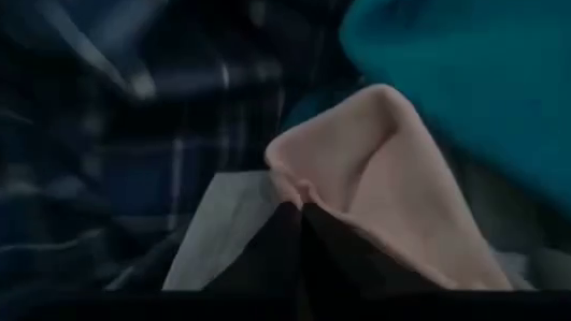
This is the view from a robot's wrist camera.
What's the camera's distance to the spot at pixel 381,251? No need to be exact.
~3 in
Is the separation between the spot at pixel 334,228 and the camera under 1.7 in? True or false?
false
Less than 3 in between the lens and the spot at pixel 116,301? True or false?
true
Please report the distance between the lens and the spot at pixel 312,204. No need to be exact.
~4 in
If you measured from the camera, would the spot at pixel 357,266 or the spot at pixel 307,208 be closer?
the spot at pixel 357,266
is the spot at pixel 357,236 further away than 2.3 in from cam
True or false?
true
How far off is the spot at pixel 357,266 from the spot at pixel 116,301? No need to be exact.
~2 in
